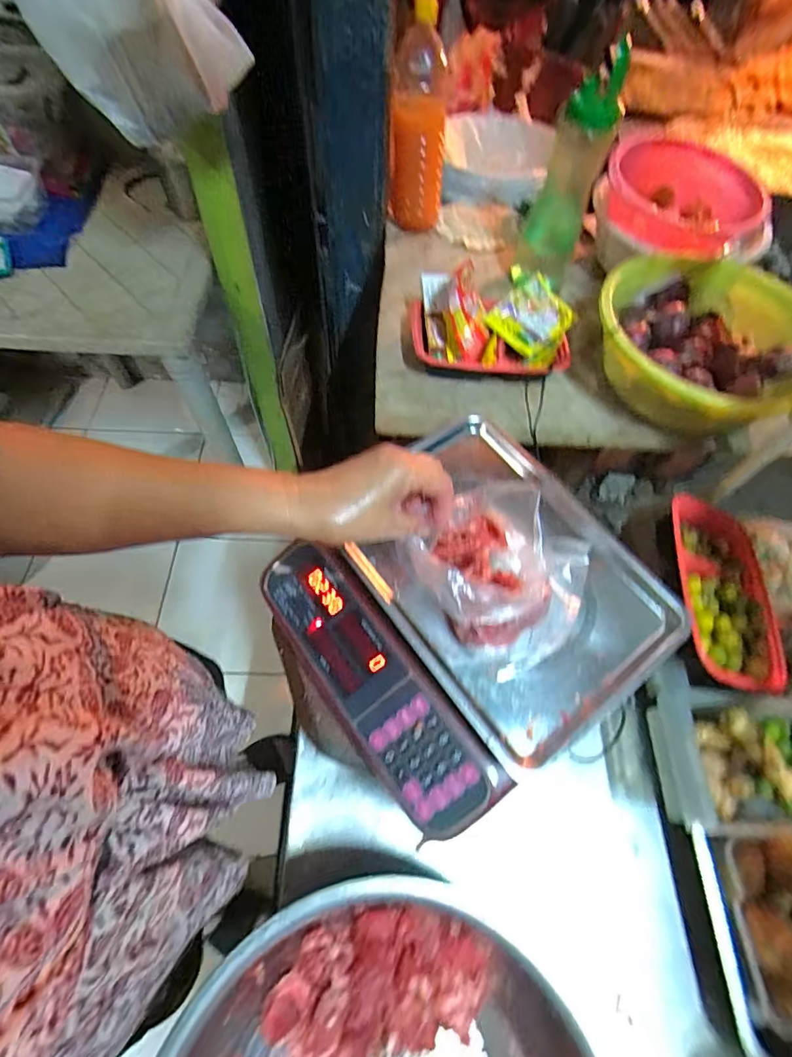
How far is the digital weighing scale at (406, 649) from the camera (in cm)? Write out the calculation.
Endpoints: (317, 746), (596, 519)
Actual span: about 38.3 cm
Apparent span = sqrt((596 - 317)^2 + (746 - 519)^2) = 360 px
Focal length: about 470 px
Depth = focal length * actual span / apparent span = 470 * 38.3 / 360 = 50.0 cm
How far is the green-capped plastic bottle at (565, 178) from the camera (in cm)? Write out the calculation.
Endpoints: (627, 35), (539, 273)
Actual span: about 37.3 cm
Apparent span = sqrt((627 - 539)^2 + (273 - 35)^2) = 254 px
Depth = focal length * actual span / apparent span = 470 * 37.3 / 254 = 69.0 cm
